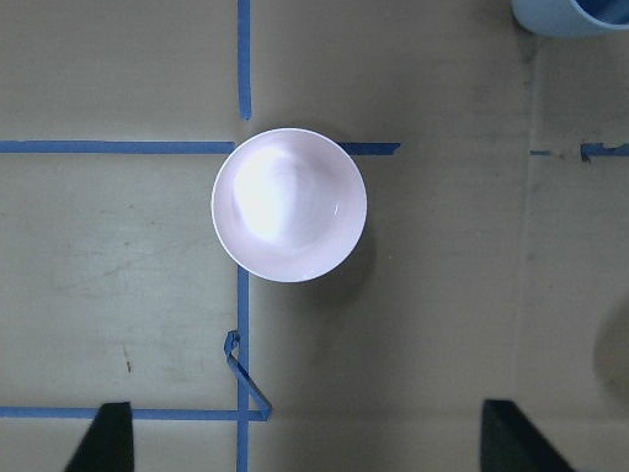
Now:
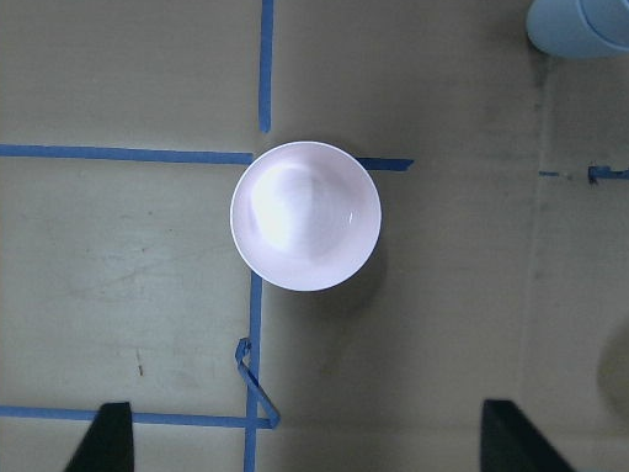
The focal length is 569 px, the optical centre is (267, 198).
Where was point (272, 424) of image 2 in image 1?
[264, 416]
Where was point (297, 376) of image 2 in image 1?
[287, 367]
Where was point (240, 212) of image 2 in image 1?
[222, 203]
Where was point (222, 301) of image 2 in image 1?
[208, 294]
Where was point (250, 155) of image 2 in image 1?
[231, 144]
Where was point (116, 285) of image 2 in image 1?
[99, 281]
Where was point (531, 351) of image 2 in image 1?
[525, 335]
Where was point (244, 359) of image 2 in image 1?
[233, 351]
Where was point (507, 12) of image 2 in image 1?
out of view
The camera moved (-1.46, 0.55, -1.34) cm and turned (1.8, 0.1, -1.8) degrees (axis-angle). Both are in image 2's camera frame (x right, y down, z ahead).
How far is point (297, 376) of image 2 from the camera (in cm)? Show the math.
In image 1: (287, 367)
Lens distortion: small
Corrected for the turn = (287, 367) rotated by (-1.8, -0.1, 1.8) degrees = (281, 387)
Disparity in x = 281 - 297 = -16 px
Pixels from centre = 281 - 267 = 14 px
Depth = (focal length * move right - pixels from centre * move ahead) / disparity = (569 * (-1.46) - 14 * (-1.34)) / (-16) = (-830.74 - (-18.76)) / (-16) = -811.98 / (-16) = 50.7 cm
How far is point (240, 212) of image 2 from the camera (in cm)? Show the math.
In image 1: (222, 203)
Lens distortion: small
Corrected for the turn = (222, 203) rotated by (-1.8, -0.1, 1.8) degrees = (221, 219)
Disparity in x = 221 - 240 = -19 px
Pixels from centre = 221 - 267 = -46 px
Depth = (focal length * move right - pixels from centre * move ahead) / disparity = (569 * (-1.46) - (-46) * (-1.34)) / (-19) = (-830.74 - 61.64) / (-19) = -892.38 / (-19) = 47.0 cm
